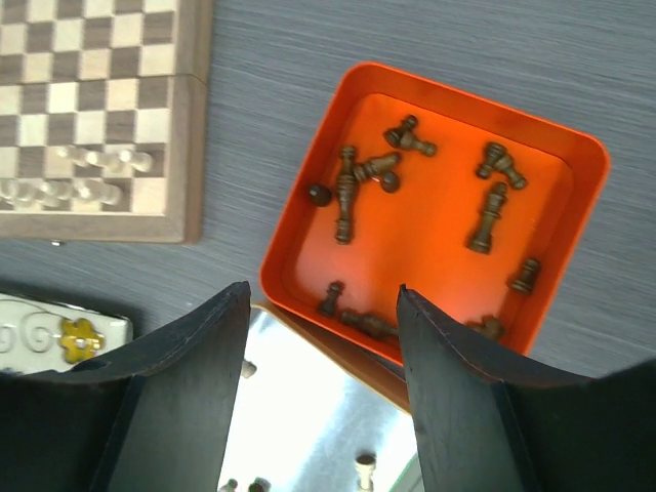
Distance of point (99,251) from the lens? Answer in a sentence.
The range from the camera to point (99,251) is 37.5 cm.
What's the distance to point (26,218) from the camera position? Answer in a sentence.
In this image, the depth of point (26,218) is roughly 36.3 cm.
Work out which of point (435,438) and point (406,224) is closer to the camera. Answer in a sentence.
Looking at point (435,438) and point (406,224), what sits nearer the lens is point (435,438).
